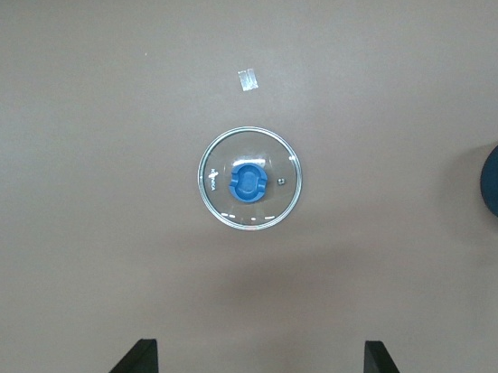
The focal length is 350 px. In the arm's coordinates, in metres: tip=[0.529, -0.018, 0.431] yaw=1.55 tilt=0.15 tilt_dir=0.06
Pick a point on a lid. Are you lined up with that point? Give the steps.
Lid: pixel (250, 179)
Going straight down, the gripper lands at: (275, 192)
Gap right in the picture ≈ -0.036 m
Gap up in the picture ≈ 0.029 m
Picture right, in the arm's axes = (cos(yaw), sin(yaw)) = (cos(1.55), sin(1.55)) = (0.021, 1.000)
Picture up, in the arm's axes = (-sin(yaw), cos(yaw)) = (-1.000, 0.021)
Move = gap right · picture right + gap up · picture up = -0.036 · (0.021, 1.000) + 0.029 · (-1.000, 0.021) = (-0.030, -0.035) m
New position = tip + move = (0.529, -0.018) + (-0.030, -0.035) = (0.499, -0.053) m
Distance to move = √((-0.030)² + (-0.035)²) = 0.046 m
Lined up (within 0.02 m)? 0.046 ≥ 0.02, so no
